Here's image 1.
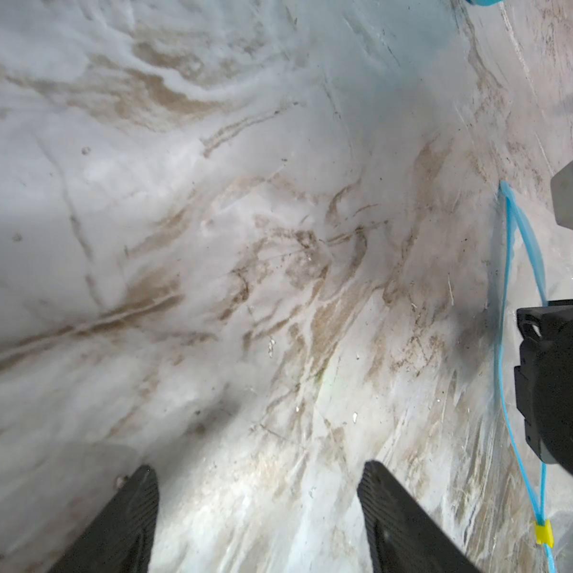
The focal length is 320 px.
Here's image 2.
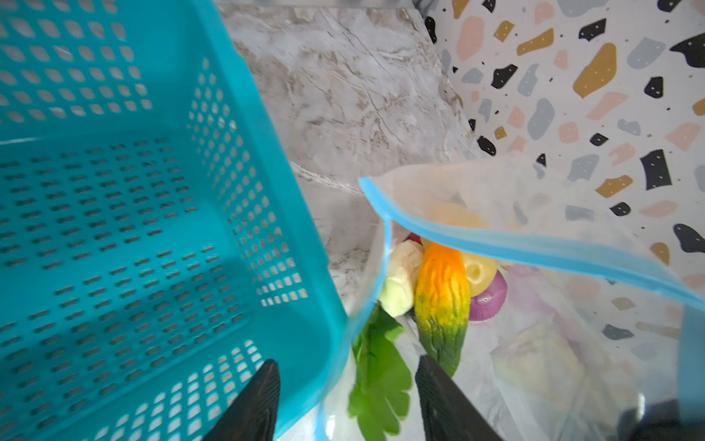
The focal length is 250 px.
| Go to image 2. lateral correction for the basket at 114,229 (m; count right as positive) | -0.180 |
